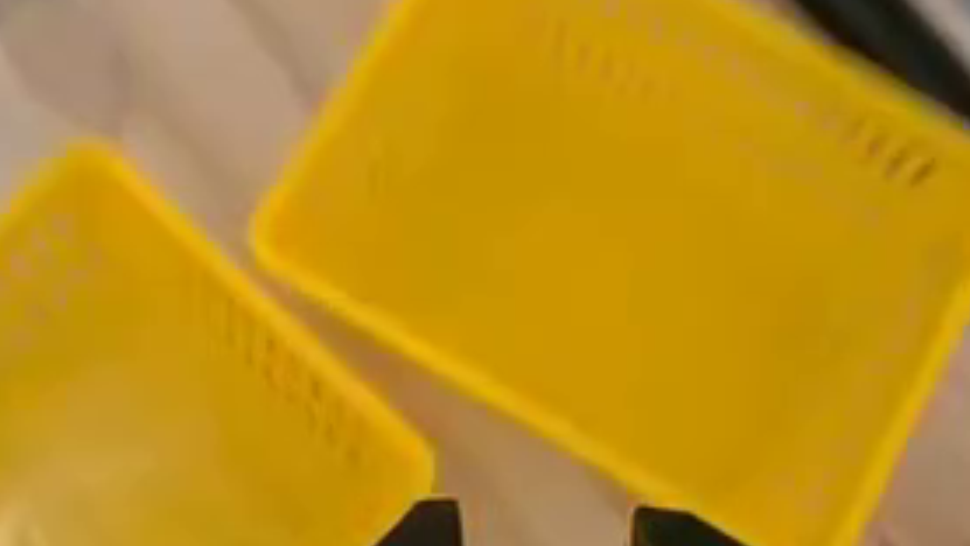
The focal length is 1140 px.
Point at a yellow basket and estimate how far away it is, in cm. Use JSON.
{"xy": [635, 211], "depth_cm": 32.2}
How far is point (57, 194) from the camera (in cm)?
25.8
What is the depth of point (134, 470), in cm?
30.2
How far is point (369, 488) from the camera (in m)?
0.283
